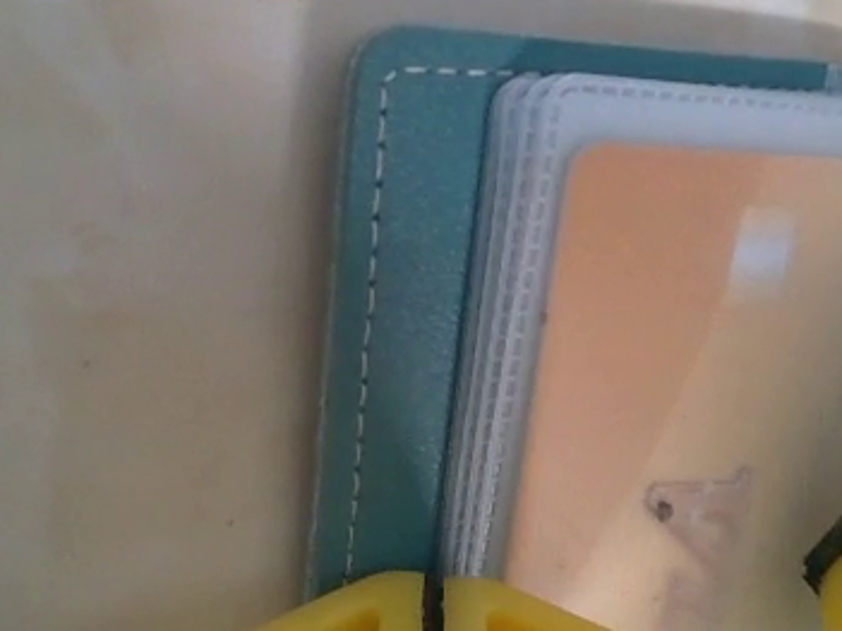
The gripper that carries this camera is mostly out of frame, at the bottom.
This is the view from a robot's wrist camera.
How far is the tan-orange credit card at (708, 370) displaced vertically from the end effector's aim, in the end effector frame, in cm?
Answer:
Up 2.0cm.
Is the gripper more to the left than the tan-orange credit card at (708, 370) is? Yes or no?
Answer:
Yes.
How far forward along the approach axis does the tan-orange credit card at (708, 370) sit relative to the gripper's fingertips, in cm?
Answer:
Approximately 1.6cm.
